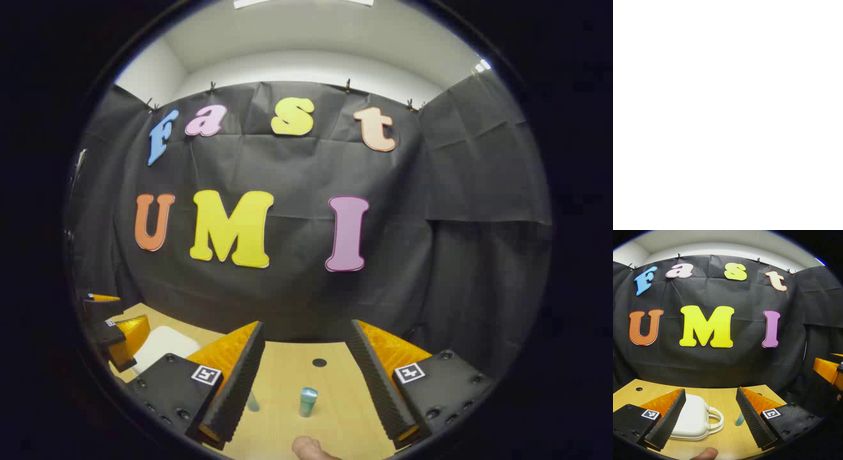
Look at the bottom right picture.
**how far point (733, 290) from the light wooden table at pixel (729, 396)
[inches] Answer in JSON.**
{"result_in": 32.2}

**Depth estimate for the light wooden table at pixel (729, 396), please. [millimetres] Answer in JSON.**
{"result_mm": 583}

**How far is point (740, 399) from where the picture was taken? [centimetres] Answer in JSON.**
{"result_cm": 12.1}

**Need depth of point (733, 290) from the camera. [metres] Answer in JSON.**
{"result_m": 0.632}

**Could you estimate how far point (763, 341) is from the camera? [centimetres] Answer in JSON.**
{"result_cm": 68.4}

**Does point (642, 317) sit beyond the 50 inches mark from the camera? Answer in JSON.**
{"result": false}

